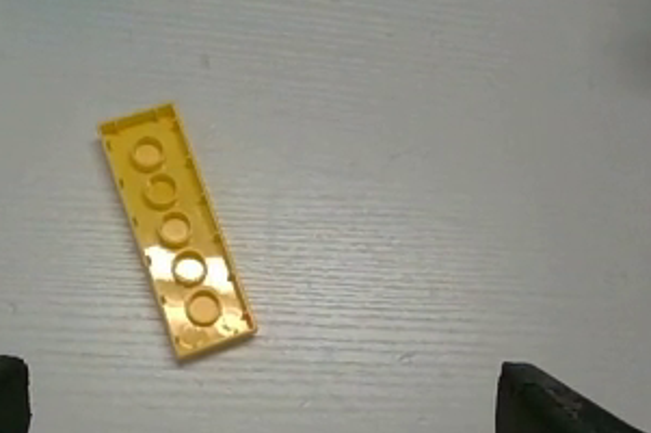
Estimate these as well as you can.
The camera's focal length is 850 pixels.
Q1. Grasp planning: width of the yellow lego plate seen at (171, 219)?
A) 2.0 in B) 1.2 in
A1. B

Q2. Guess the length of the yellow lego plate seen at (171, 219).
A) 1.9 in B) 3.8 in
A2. B

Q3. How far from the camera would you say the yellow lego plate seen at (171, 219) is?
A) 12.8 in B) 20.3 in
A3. A

